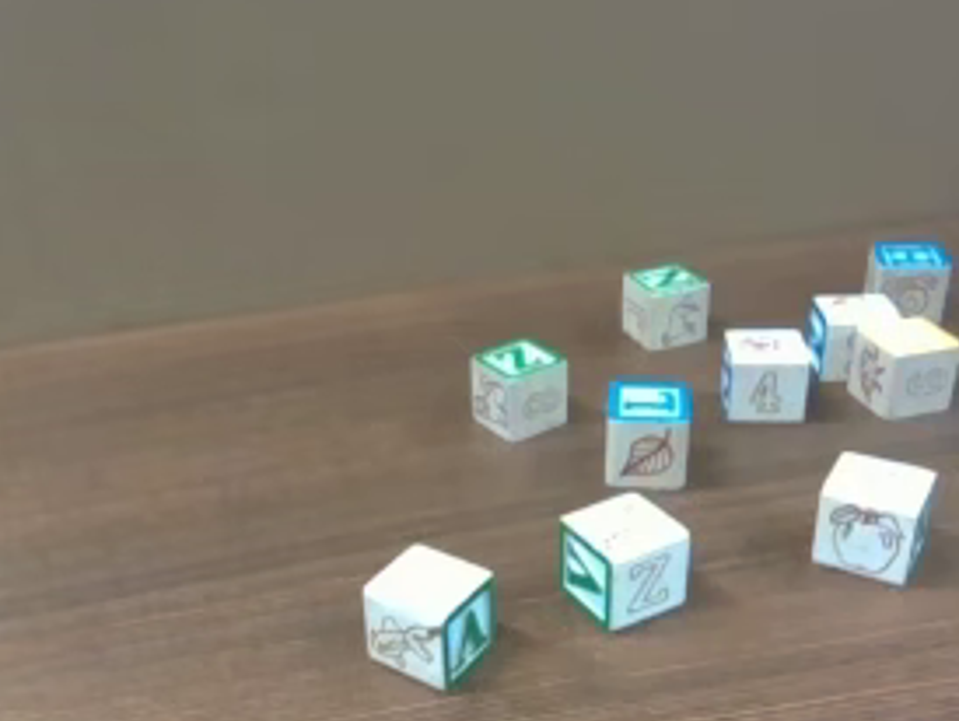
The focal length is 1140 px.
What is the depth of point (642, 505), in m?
0.38
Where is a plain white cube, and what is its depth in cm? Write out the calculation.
Location: (880, 491)
Endpoints: (861, 574), (886, 461)
Span in the image = sqrt((886 - 861)^2 + (574 - 461)^2) = 116 px
Physical span ≈ 3.9 cm
Depth = focal length * physical span / span in the image = 1140 * 3.9 / 116 = 38.3 cm
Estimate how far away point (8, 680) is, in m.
0.38
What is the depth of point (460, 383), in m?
0.54
